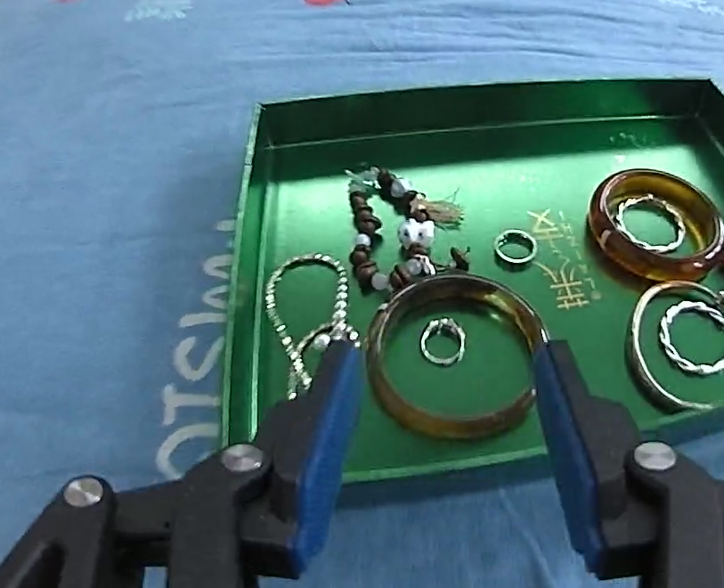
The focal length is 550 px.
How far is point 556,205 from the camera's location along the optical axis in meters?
0.28

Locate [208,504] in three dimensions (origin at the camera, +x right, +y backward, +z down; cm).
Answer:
(-2.4, -7.6, 3.2)

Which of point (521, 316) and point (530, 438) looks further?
point (521, 316)

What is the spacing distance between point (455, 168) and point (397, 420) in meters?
0.15

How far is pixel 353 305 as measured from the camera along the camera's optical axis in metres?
0.25

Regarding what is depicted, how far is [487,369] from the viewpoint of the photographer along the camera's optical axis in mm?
225

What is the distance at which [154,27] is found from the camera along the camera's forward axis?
1.501 feet

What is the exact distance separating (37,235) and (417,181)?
240 mm

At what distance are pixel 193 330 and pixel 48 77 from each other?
0.35m

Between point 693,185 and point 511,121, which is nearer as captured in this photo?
point 693,185

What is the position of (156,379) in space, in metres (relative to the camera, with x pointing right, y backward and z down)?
(-0.094, -0.236, 0.041)

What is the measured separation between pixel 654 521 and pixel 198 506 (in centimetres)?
6.7

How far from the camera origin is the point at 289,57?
39.2cm

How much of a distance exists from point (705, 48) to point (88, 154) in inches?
20.48

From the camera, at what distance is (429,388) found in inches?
8.78

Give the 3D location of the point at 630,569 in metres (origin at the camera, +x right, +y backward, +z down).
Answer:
(0.038, -0.068, 0.044)

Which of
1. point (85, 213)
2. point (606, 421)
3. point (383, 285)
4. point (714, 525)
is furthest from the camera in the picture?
point (85, 213)

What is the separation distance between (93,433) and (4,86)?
41.2cm

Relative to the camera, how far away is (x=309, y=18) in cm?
43.4

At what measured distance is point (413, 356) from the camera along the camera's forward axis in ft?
0.76

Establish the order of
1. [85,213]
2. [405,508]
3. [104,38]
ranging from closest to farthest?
[405,508] → [85,213] → [104,38]

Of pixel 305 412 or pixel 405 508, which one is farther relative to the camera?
pixel 405 508

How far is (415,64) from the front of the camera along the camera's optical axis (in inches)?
14.71
